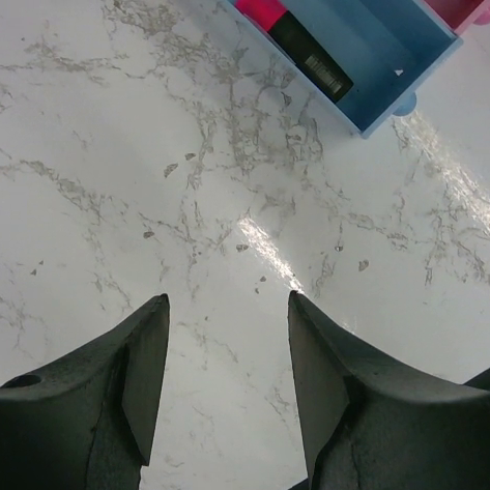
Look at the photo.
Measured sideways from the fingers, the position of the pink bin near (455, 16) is 13.7 cm right.
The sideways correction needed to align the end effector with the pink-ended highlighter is 3.2 cm right.
